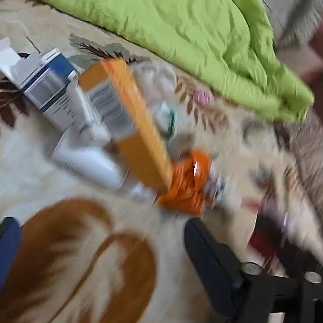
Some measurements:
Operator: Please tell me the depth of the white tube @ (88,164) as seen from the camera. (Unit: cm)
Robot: 17.9 centimeters
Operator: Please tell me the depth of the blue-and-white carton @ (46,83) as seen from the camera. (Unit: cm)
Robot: 17.0 centimeters
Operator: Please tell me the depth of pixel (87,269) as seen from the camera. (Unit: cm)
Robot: 14.7 centimeters
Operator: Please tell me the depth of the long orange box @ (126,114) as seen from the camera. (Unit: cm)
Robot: 16.0 centimeters
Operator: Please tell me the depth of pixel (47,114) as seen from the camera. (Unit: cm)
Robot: 18.5 centimeters
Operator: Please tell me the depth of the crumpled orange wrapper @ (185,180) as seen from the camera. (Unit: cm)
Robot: 21.6 centimeters
